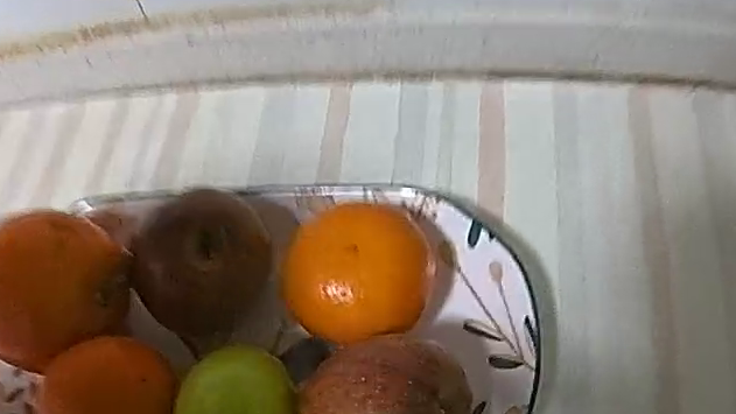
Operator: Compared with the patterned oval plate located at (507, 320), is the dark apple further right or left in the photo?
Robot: Left.
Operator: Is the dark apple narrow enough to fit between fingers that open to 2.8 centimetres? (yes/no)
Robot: No.
